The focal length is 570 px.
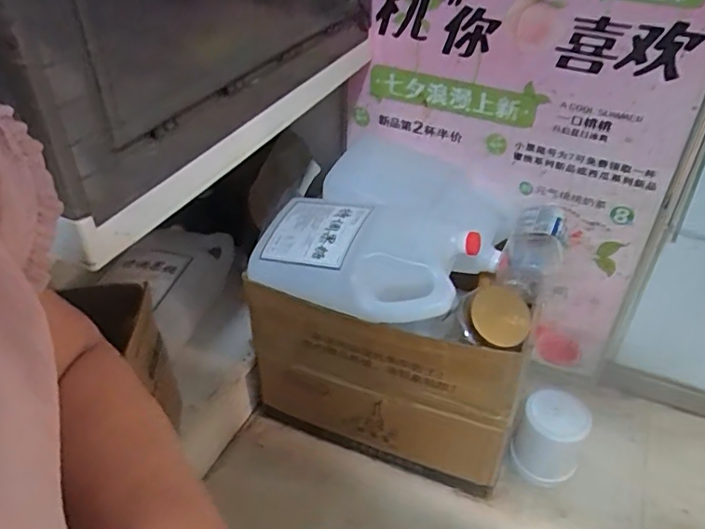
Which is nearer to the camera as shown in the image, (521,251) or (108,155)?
(108,155)

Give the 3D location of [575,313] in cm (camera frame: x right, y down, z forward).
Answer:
(44.8, 9.8, 113.4)

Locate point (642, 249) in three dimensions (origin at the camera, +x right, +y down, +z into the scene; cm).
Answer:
(52.1, -2.8, 101.0)

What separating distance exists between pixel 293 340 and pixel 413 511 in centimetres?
37.5

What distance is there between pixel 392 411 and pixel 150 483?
0.680m

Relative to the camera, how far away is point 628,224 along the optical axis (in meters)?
0.988

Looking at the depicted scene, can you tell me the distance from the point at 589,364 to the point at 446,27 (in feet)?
2.379

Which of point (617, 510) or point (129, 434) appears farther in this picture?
point (617, 510)

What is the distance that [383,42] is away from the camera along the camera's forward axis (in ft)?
3.352

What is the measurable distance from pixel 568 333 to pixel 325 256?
1.960ft

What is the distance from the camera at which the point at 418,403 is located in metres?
0.908

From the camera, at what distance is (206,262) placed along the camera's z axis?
108.2cm

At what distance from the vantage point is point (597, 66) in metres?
0.915

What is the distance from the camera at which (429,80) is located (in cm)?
100.1

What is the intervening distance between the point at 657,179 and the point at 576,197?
0.429 feet

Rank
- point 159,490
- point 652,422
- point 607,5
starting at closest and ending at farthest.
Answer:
point 159,490, point 607,5, point 652,422

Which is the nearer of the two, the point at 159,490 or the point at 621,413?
the point at 159,490

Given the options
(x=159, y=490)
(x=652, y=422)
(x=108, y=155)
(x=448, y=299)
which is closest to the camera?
(x=159, y=490)

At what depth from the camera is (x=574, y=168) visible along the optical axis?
989mm

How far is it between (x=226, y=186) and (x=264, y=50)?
289mm

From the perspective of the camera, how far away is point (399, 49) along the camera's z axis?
3.386ft

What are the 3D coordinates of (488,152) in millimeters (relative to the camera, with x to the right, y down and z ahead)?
(249, -205, 1032)

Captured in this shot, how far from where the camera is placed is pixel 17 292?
0.228 m
